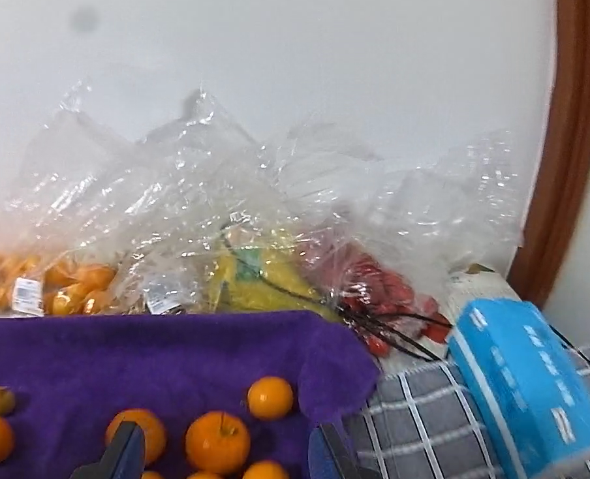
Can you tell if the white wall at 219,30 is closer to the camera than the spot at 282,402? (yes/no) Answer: no
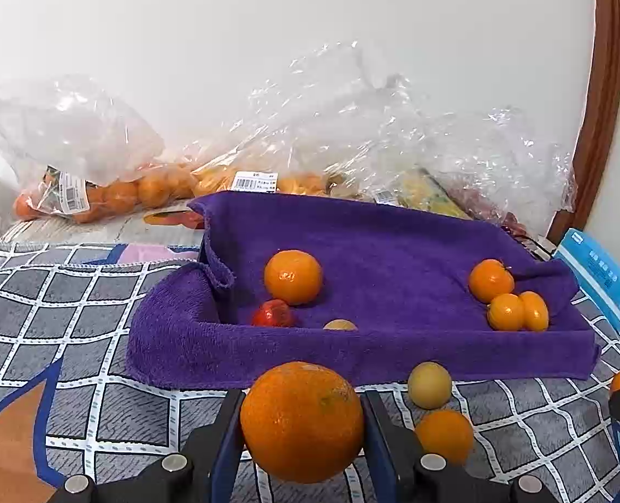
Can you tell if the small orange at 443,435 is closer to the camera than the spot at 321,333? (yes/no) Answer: yes
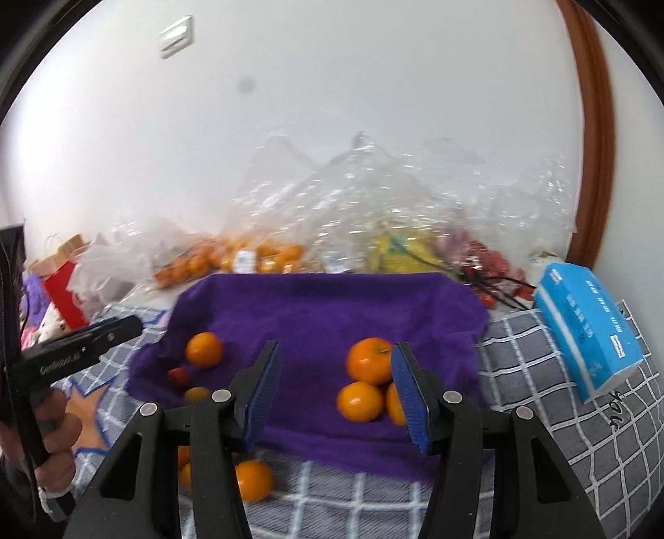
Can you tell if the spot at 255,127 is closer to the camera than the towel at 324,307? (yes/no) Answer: no
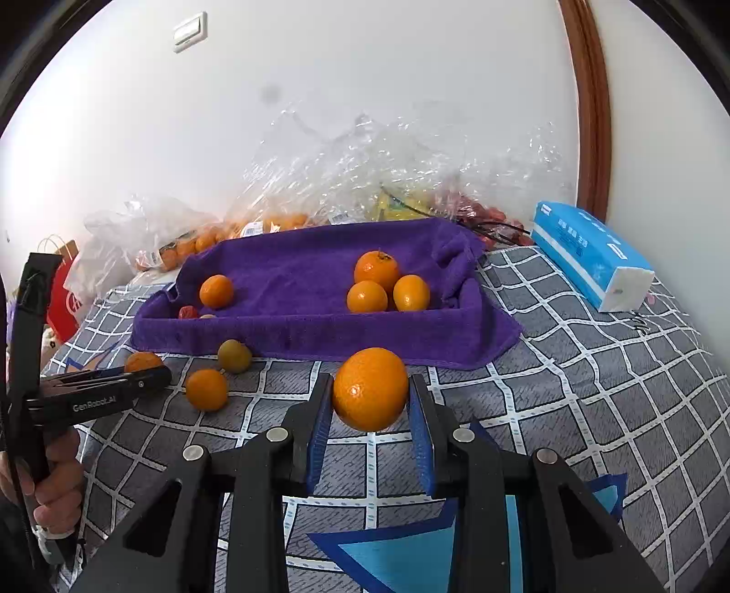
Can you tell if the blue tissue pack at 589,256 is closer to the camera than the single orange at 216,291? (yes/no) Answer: yes
